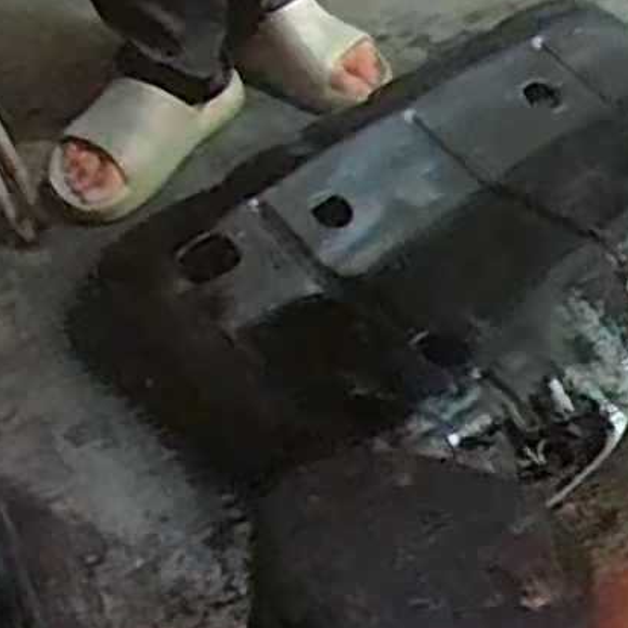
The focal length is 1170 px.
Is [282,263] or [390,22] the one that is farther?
[390,22]

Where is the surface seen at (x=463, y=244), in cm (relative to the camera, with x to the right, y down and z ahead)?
(13.1, -6.1, 101.5)

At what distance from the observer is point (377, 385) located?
906 millimetres

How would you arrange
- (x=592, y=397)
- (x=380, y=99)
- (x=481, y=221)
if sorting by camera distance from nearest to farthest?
(x=592, y=397)
(x=481, y=221)
(x=380, y=99)

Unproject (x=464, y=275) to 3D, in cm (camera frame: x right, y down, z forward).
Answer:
(13.0, -3.3, 99.7)

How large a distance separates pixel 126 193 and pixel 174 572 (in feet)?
1.412

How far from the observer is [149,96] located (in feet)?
4.027

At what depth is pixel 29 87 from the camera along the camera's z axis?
1.367m

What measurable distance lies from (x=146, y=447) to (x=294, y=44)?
52.9cm

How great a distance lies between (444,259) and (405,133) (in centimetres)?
17.6

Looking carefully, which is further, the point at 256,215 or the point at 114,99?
the point at 114,99

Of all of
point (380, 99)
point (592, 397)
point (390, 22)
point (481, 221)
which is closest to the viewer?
point (592, 397)

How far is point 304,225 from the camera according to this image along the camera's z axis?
3.444ft

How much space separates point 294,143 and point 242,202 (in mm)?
97

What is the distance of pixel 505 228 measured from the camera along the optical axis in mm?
1031

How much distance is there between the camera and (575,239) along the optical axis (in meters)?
1.036

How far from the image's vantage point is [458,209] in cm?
104.6

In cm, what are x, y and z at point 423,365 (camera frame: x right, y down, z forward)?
(8.7, 4.1, 92.4)

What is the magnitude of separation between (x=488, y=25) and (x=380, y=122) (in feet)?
1.061

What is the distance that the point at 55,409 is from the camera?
102.9 centimetres

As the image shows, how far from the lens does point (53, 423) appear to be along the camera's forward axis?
3.340 feet

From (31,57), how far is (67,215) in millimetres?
255

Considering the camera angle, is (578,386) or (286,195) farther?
(286,195)
